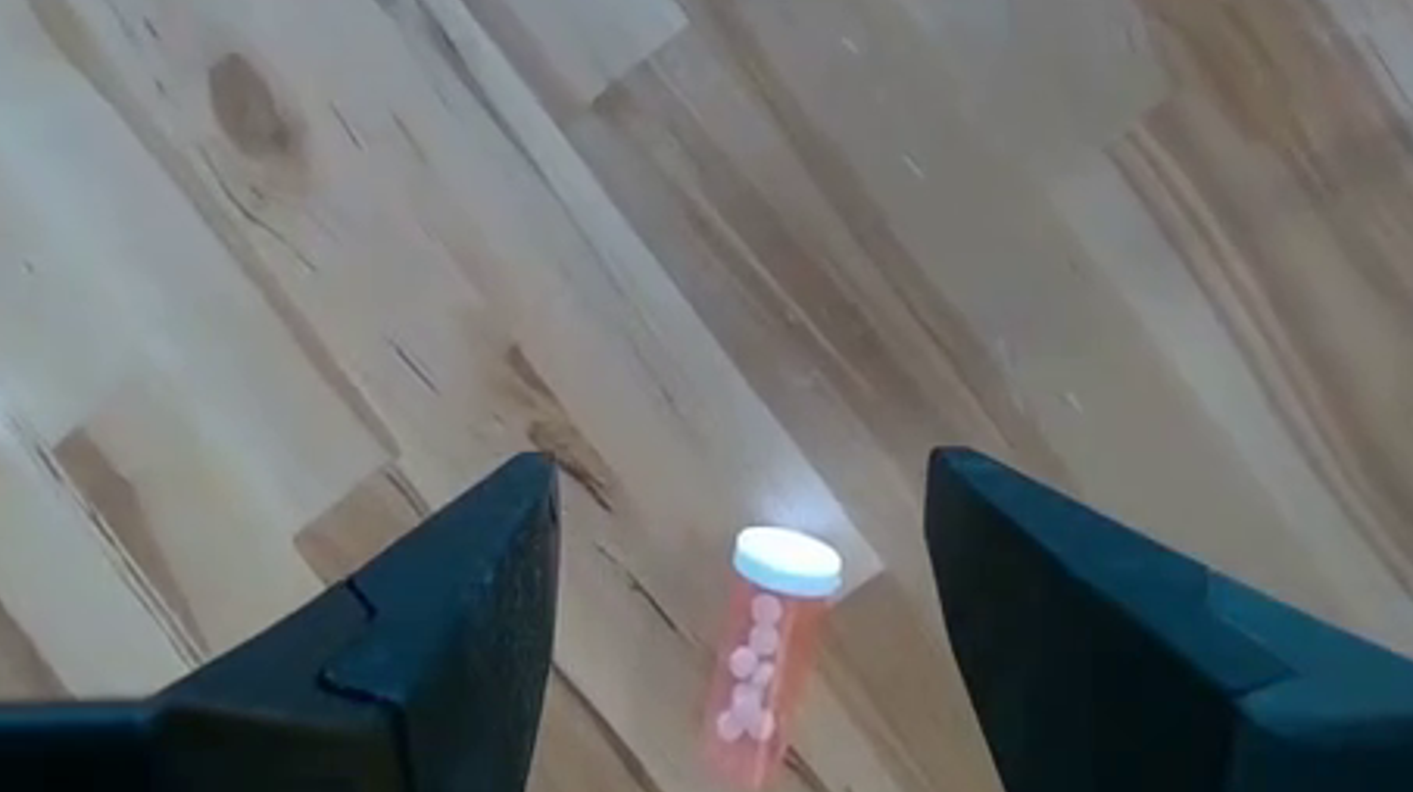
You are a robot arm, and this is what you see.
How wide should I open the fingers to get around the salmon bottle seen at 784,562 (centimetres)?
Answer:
about 2.4 cm
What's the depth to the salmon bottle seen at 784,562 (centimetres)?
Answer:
about 25.1 cm
